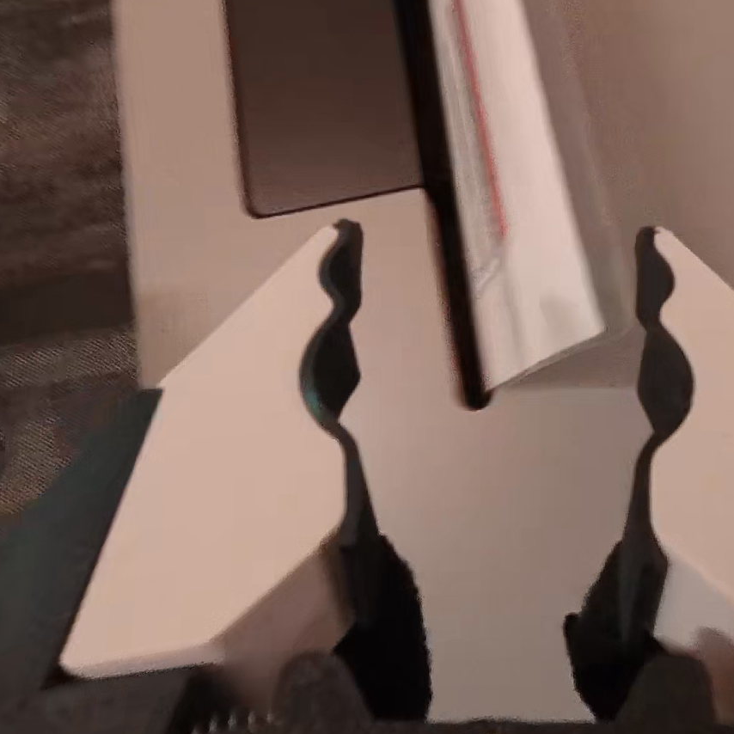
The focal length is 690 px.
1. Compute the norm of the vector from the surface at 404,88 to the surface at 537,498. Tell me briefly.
roughly 0.223 m
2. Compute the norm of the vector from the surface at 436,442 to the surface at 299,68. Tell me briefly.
roughly 0.216 m
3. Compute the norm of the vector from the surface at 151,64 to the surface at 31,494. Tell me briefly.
roughly 1.074 m
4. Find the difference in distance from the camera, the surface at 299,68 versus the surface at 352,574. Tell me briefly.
Estimated 0.305 m.
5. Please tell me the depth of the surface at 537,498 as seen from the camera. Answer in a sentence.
I'd estimate 0.324 m.
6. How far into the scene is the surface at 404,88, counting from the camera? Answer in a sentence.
That's 0.363 m.
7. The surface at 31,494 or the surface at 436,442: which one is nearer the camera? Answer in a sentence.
The nearer one is the surface at 436,442.
